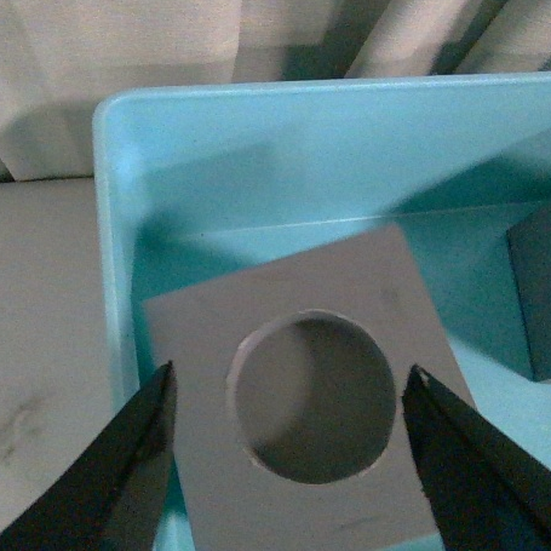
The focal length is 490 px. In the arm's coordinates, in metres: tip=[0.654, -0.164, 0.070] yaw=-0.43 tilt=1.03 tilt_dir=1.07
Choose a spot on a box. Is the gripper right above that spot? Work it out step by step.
Box: pixel (222, 181)
Going straight down, the gripper lands at: (243, 418)
Error right in the picture ~ -0.006 m
Error up in the picture ~ 0.114 m
Picture right, in the arm's axes = (cos(yaw), sin(yaw)) = (cos(-0.43), sin(-0.43)) = (0.909, -0.417)
Picture up, in the arm's axes = (-sin(yaw), cos(yaw)) = (0.417, 0.909)
Move = error right * picture right + error up * picture up = -0.006 * (0.909, -0.417) + 0.114 * (0.417, 0.909) = (0.042, 0.106) m
New position = tip + move = (0.654, -0.164) + (0.042, 0.106) = (0.696, -0.058) m
Length of the move = sqrt(0.042**2 + 0.106**2) = 0.114 m
Lined up (within 0.02 m)? 0.114 >= 0.02, so no
